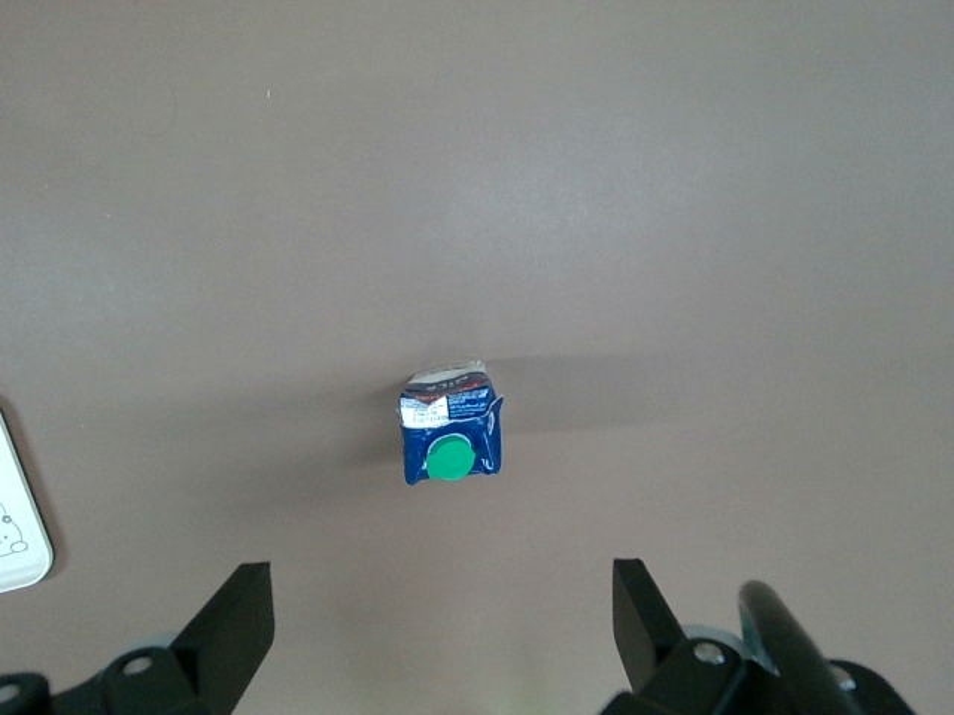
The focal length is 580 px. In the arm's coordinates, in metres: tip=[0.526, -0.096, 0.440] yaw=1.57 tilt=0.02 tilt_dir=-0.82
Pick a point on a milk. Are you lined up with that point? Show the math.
Milk: pixel (449, 435)
Where the gripper would land: (466, 400)
Offset right in the image: about -0.013 m
Offset up in the image: about -0.025 m
Image right, in the arm's axes = (cos(yaw), sin(yaw)) = (cos(1.57), sin(1.57)) = (0.001, 1.000)
Image up, in the arm's axes = (-sin(yaw), cos(yaw)) = (-1.000, 0.001)
Move = offset right * image right + offset up * image up = -0.013 * (0.001, 1.000) + (-0.025) * (-1.000, 0.001) = (0.025, -0.013) m
Goal = tip + move = (0.526, -0.096) + (0.025, -0.013) = (0.551, -0.109) m
Length of the move = sqrt(0.025^2 + (-0.013)^2) = 0.028 m
Lined up (within 0.02 m)? 0.028 >= 0.02, so no
